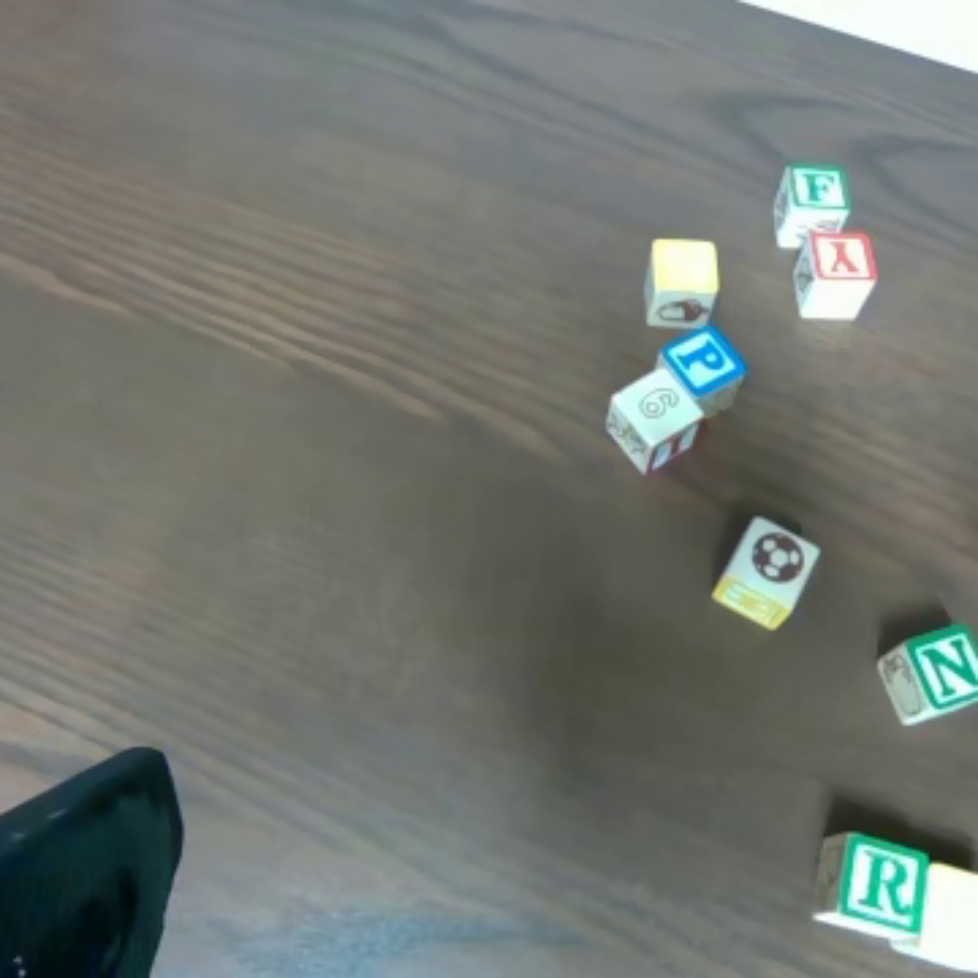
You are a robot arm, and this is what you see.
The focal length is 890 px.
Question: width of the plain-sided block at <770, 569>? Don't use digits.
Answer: One inch

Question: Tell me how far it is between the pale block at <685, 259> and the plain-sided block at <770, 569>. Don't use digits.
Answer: Six inches

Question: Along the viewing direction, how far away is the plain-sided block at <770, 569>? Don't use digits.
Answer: Fourteen inches

